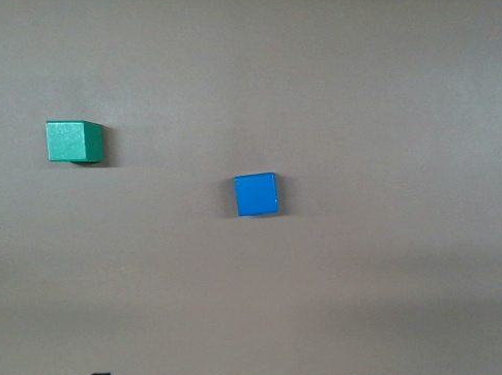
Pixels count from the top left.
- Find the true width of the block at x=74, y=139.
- 6 cm
